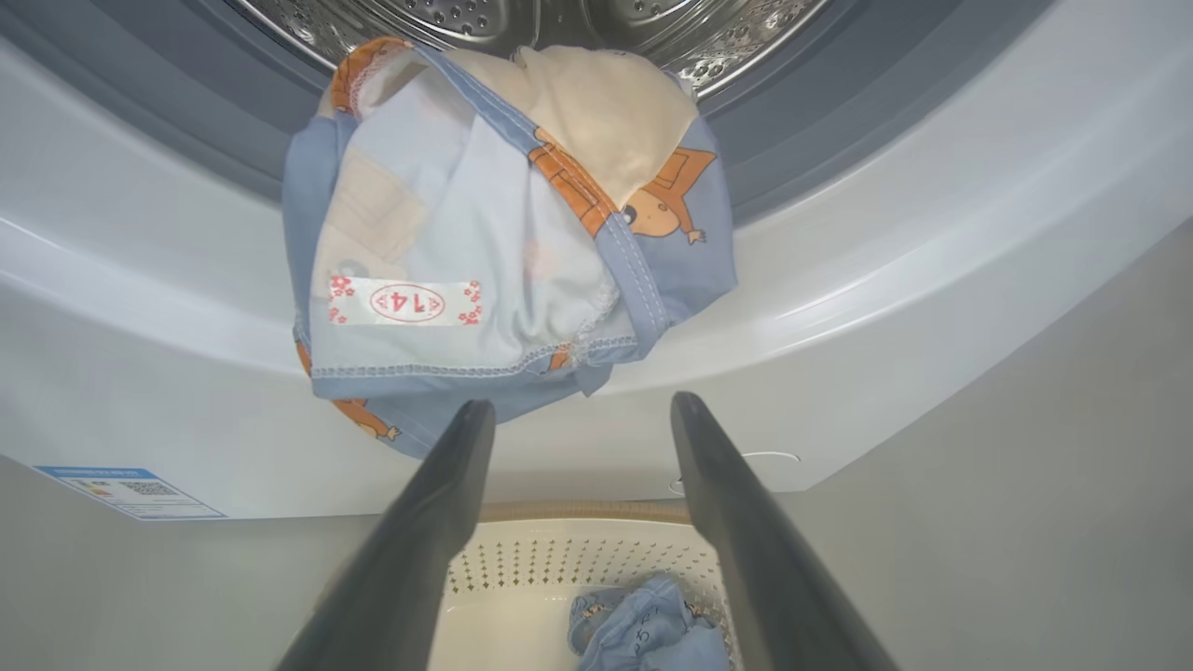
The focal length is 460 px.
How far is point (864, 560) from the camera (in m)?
0.451
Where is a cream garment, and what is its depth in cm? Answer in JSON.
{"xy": [615, 113], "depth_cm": 17.6}
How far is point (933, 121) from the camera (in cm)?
16.3
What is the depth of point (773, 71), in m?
0.197
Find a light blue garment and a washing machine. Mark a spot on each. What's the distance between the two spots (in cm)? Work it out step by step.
Light blue garment: at (636, 630), depth ≈ 32.9 cm
Washing machine: at (954, 133), depth ≈ 16.7 cm
Gap across the image ≈ 30.2 cm
Depth gap = 32.9 - 16.7 = 16.2 cm
Straight-line distance = sqrt(gap across the image^2 + depth gap^2) = sqrt(30.2^2 + 16.2^2) = 34.3 cm
